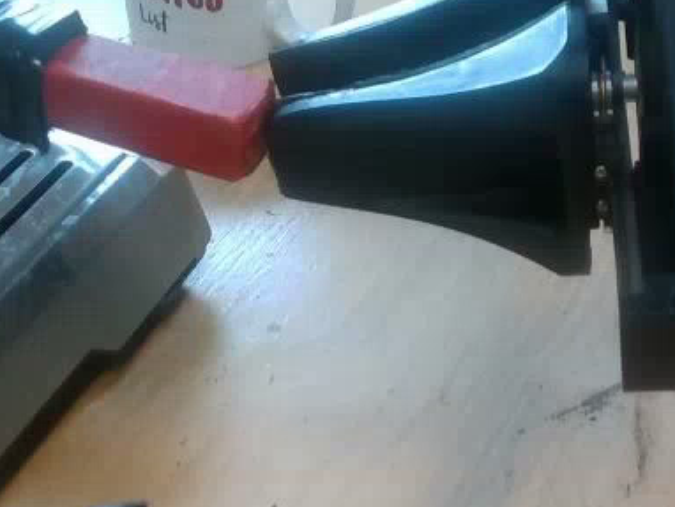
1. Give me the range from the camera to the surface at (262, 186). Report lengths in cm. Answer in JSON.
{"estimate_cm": 47.3}
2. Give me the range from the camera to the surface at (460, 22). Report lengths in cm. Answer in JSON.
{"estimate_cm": 24.1}
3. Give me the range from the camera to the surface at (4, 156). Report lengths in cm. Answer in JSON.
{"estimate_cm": 38.4}
